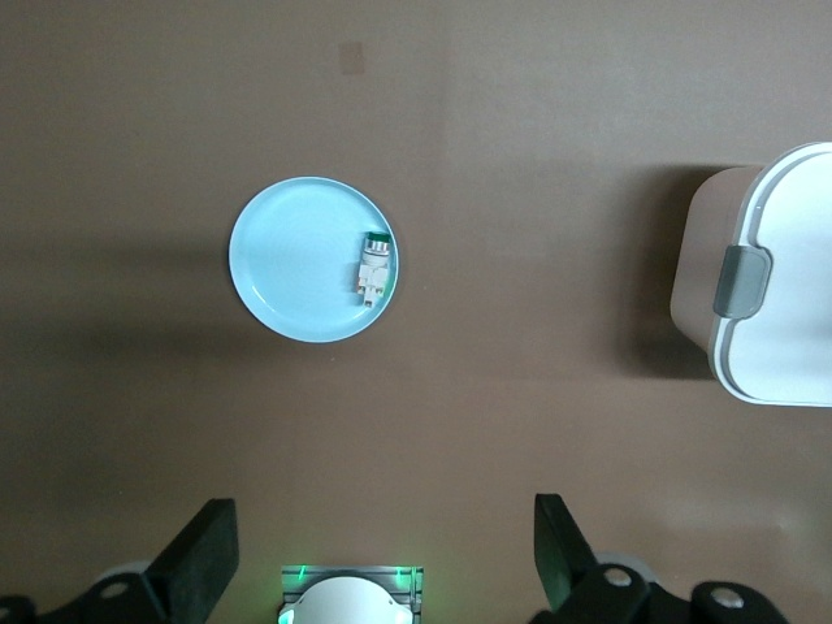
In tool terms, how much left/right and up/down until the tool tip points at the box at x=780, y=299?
12.9 inches right / 2.1 inches up
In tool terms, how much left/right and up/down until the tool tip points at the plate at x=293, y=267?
5.3 inches left / 3.3 inches up
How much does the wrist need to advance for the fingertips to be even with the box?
approximately 11.2 inches
